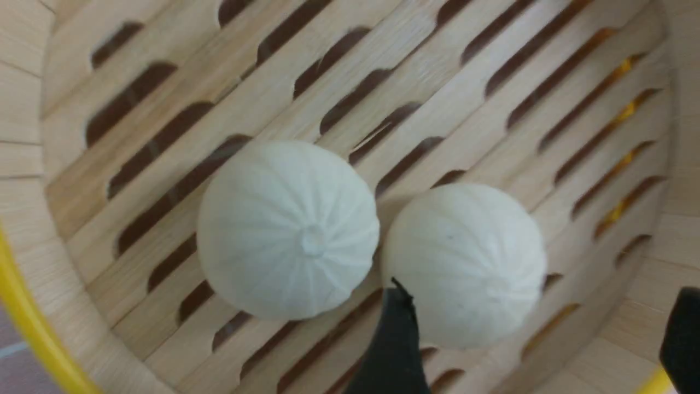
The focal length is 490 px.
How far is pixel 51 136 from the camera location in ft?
0.439

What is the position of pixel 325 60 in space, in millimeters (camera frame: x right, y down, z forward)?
(-8, -42, 146)

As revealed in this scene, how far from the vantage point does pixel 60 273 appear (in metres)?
0.132

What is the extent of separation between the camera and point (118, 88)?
0.136m

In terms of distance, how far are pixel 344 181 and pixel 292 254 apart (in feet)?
0.074

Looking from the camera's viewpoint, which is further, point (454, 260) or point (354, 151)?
point (354, 151)

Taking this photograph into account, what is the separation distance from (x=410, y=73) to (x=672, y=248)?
107 millimetres

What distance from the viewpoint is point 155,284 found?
0.145 meters

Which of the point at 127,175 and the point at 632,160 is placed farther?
the point at 632,160

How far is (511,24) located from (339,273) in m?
0.097

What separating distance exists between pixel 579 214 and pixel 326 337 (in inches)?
3.78

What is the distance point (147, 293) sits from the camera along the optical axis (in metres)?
0.144

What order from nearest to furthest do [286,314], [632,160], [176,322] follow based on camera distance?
1. [286,314]
2. [176,322]
3. [632,160]

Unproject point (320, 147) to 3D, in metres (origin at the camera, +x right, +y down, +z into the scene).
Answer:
(-0.009, -0.015, 0.134)

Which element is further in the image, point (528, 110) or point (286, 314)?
point (528, 110)

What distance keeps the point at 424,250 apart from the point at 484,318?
0.075ft

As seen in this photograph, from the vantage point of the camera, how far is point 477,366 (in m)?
0.171

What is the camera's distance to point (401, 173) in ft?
0.509

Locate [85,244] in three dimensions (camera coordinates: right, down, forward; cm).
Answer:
(-7.5, 1.1, 13.8)

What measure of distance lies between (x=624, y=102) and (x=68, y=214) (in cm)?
17.7

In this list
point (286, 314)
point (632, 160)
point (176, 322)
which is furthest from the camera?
point (632, 160)

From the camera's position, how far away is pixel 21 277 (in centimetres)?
11.1

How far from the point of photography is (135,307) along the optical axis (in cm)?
14.4
